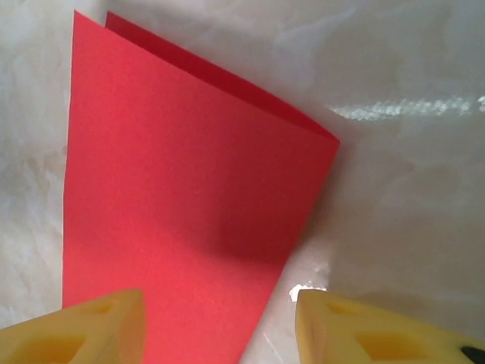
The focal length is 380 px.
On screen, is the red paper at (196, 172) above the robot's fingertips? Yes
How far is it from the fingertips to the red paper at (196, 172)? About 0.039 m
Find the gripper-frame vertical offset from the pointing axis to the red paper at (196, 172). Up: 0.021 m
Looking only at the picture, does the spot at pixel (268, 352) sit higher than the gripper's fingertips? No
